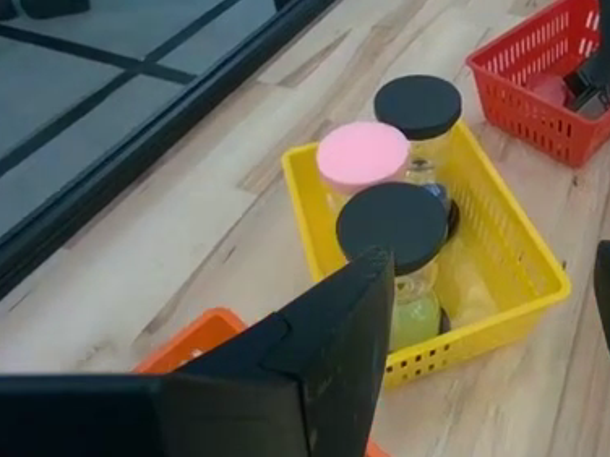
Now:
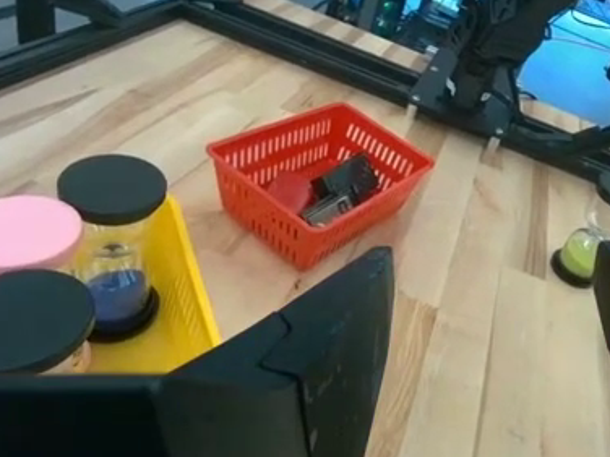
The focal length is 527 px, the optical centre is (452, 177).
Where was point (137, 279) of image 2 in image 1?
[440, 191]
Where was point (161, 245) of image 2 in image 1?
[456, 157]
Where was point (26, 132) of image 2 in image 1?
[310, 79]
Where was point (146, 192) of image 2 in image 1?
[447, 104]
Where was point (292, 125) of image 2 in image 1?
[534, 24]
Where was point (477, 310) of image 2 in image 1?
out of view
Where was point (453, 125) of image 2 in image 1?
out of view
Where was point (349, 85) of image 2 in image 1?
out of view
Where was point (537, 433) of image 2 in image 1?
out of view
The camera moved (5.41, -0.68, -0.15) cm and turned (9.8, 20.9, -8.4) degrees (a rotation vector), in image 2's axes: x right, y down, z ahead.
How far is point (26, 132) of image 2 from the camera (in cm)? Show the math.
Same point in image 1: (310, 79)
Lens distortion: too large to triangulate
Depth by eye ≈ 40.6 cm
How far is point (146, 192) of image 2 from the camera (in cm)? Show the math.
Same point in image 1: (447, 104)
Lens distortion: small
With the camera's turn undone = (447, 104) rotated by (-9.8, -20.9, 8.4) degrees = (251, 179)
Shift in x = 251 − 146 = 105 px
Pixels from centre = 251 − 452 = -201 px
Depth = (focal length × move right − pixels from centre × move ahead) / shift = (527 × 5.41 − (-201) × (-0.15)) / 105 = (2851.07 − 30.15) / 105 = 2820.92 / 105 = 26.9 cm
